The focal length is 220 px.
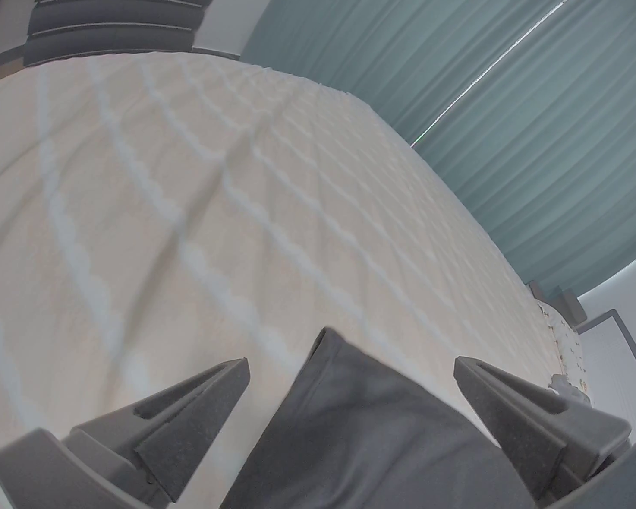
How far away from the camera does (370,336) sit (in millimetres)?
204

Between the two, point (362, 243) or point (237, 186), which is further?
point (362, 243)

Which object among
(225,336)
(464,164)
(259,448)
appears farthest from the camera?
(464,164)

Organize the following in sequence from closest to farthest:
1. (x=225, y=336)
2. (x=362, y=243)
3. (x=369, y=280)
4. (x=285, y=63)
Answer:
1. (x=225, y=336)
2. (x=369, y=280)
3. (x=362, y=243)
4. (x=285, y=63)

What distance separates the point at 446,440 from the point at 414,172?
709 millimetres

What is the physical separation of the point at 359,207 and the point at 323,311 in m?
0.186

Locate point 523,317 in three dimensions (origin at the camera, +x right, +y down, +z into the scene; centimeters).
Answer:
(72.0, 22.8, 57.6)

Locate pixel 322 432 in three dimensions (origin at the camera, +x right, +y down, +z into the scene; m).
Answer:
(0.000, 0.118, 0.125)

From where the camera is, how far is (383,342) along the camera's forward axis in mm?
208

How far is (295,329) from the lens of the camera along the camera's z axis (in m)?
0.171

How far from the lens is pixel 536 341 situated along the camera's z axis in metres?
0.532

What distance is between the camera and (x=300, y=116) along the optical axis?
421 mm

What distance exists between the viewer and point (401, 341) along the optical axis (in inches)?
8.73

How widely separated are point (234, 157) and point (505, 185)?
1479mm

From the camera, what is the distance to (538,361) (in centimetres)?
45.4

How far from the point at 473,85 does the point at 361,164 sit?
1181 millimetres

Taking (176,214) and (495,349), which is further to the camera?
(495,349)

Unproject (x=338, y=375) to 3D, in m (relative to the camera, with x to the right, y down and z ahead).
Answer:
(0.013, 0.088, 0.150)

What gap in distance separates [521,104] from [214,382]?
161.9cm

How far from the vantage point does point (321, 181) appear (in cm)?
31.2

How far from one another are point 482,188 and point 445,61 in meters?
0.798

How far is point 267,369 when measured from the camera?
14.3 cm
